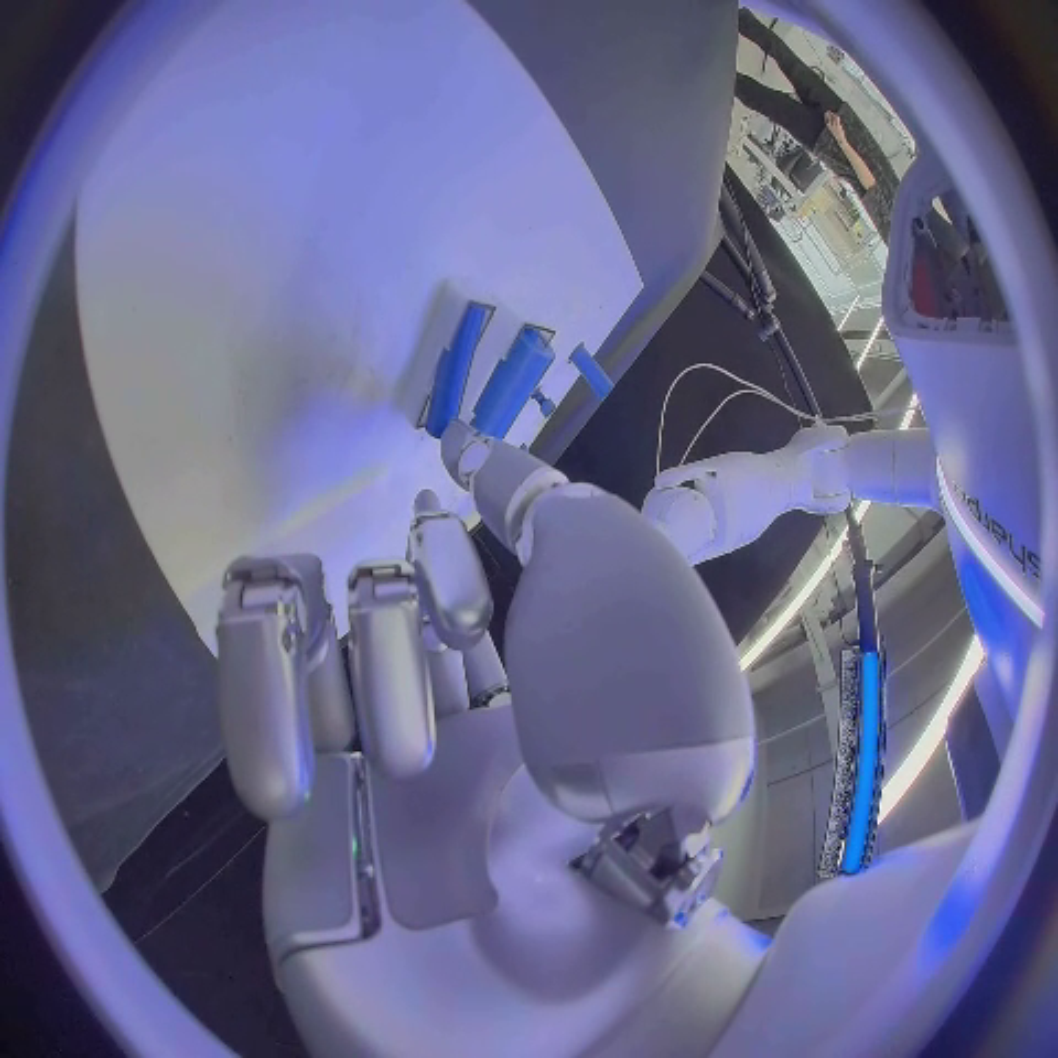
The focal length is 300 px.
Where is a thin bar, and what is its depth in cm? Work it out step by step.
Position in the image: (457, 366)
Opposite edges: (431, 436), (478, 303)
Apparent span = √((478 - 431)² + (436 - 303)²) = 141 px
Real span ≈ 5.2 cm
Depth = focal length × real span / apparent span = 300 × 5.2 / 141 = 11.1 cm
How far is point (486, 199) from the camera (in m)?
0.077
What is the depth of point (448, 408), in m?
0.124
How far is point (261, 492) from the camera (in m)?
0.088
